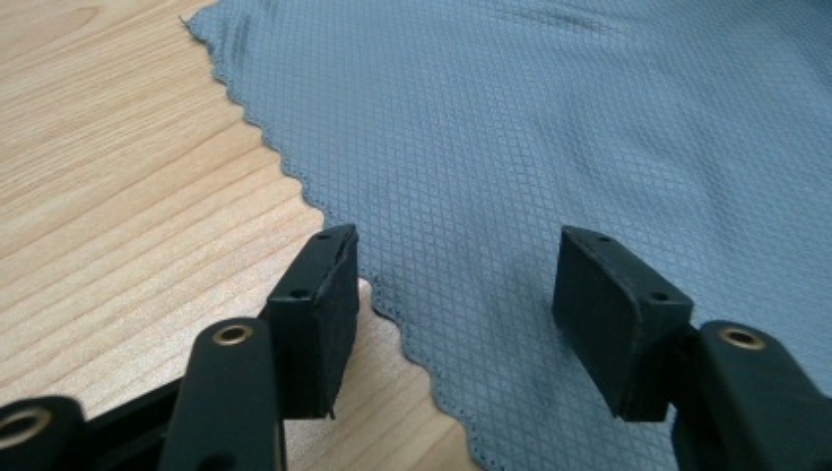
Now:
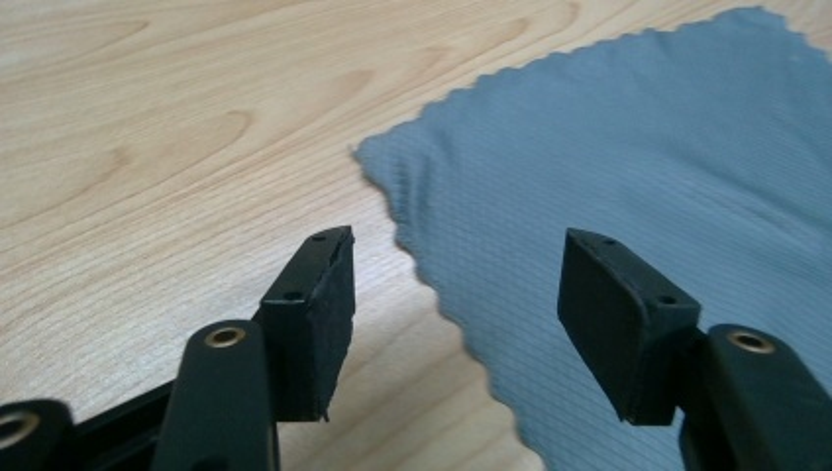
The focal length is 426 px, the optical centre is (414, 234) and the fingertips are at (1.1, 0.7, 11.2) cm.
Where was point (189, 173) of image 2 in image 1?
[34, 53]
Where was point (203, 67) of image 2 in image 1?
out of view
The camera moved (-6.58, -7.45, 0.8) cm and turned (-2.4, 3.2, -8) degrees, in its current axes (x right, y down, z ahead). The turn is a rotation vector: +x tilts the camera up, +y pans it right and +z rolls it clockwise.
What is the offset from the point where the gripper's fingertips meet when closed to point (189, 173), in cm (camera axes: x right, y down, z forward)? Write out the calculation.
In image 1: (34, 53)
Lens distortion: small
With the camera's turn undone = (34, 53) rotated by (2.4, -3.2, 8) degrees = (13, -36)
Disparity in y = -36 - 173 = -209 px
Pixels from centre = -36 - 234 = -270 px
Depth = (focal length * move down - pixels from centre * move ahead) / disparity = (426 * (-7.45) - (-270) * 0.8) / (-209) = (-3173.7 - (-216)) / (-209) = -2957.7 / (-209) = 14.2 cm
Right of the camera = (x - centre x) * depth / focal length = (189 - 414) * 14.2 / 426 = -7.5 cm
Down from the camera = (y - centre y) * depth / focal length = (173 - 234) * 14.2 / 426 = -2.0 cm
From the fingertips = (right, down, depth) - fingertips = (-7.5, -2.0, 14.2) - (1.1, 0.7, 11.2) = (-8.6, -2.7, 3.0) cm
Between the fingers? no
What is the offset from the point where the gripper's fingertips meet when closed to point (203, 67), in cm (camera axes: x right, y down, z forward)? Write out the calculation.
In image 1: out of view, so can't triangulate
Estimated depth ≈ 16.2 cm
Right of the camera = (x - centre x) * depth / focal length = (203 - 414) * 16.2 / 426 = -8.0 cm
Down from the camera = (y - centre y) * depth / focal length = (67 - 234) * 16.2 / 426 = -6.4 cm
From the fingertips = (right, down, depth) - fingertips = (-8.0, -6.4, 16.2) - (1.1, 0.7, 11.2) = (-9.1, -7.1, 5.0) cm
Between the fingers? no
